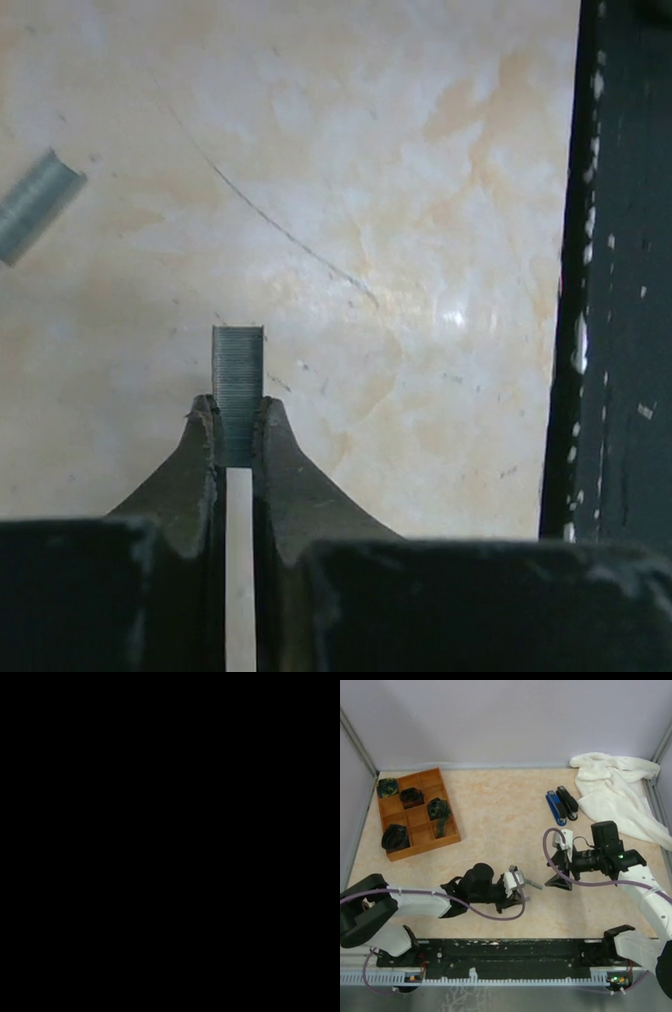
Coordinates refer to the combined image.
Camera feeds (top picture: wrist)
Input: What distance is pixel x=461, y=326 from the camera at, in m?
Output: approximately 0.200 metres
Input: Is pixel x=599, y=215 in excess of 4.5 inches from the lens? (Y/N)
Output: Y
